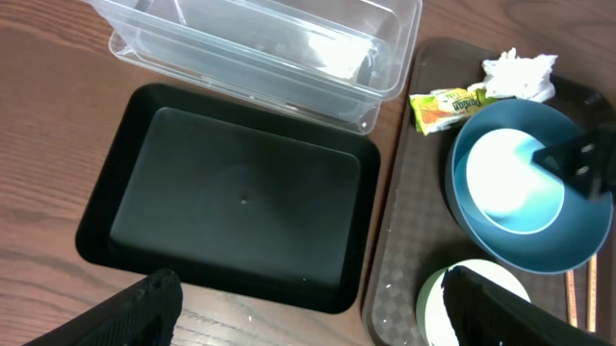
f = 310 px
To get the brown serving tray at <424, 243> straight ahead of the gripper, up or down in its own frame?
Down.

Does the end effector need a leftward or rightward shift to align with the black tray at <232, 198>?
Left.

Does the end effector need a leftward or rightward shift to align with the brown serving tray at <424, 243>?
Right.

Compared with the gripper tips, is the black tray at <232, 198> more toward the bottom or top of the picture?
Top.

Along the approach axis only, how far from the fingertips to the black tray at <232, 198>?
0.226 meters.

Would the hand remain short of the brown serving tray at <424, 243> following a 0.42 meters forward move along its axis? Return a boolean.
False

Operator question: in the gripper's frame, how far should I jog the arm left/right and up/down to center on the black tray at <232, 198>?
Left: 0.086 meters, then down: 0.104 meters.

